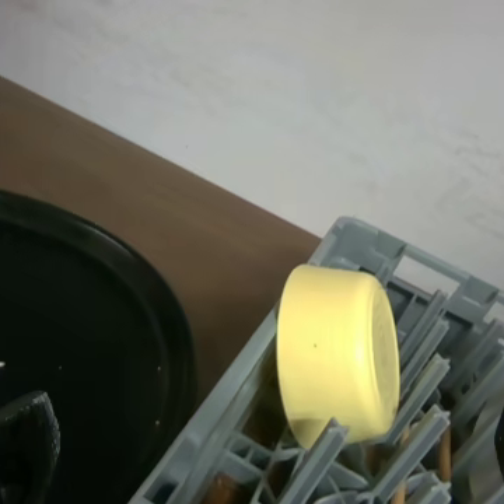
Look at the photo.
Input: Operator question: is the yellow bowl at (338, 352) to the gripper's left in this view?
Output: No
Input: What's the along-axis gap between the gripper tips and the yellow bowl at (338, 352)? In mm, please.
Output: 126 mm more.
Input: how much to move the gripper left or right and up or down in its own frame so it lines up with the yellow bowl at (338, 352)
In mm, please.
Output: Go 35 mm right and 78 mm down.
